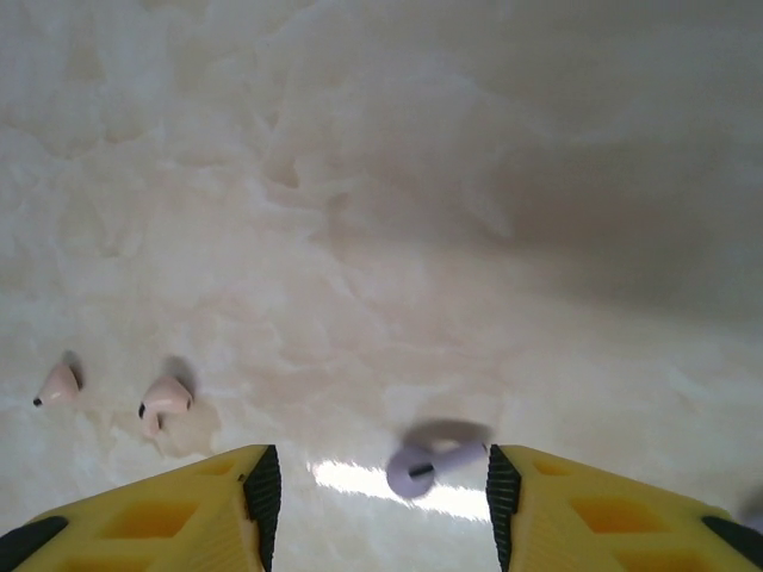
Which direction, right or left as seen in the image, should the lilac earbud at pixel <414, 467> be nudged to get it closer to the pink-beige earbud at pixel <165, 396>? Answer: left
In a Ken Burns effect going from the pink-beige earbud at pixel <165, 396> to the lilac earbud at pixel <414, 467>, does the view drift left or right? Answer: right
